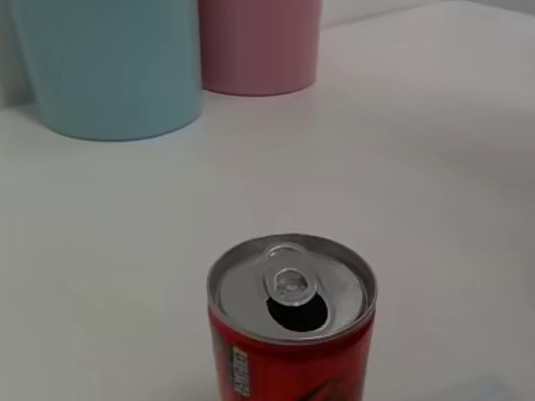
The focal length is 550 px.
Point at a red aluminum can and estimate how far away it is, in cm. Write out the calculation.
Location: (293, 380)
Edges: (218, 379), (363, 379)
Span in pixels = 363 - 218 = 145 px
Physical span ≈ 4.6 cm
Depth = focal length · physical span / span in pixels = 550 · 4.6 / 145 = 17.4 cm
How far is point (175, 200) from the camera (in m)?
0.406
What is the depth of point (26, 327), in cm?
29.2
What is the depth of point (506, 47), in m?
0.785
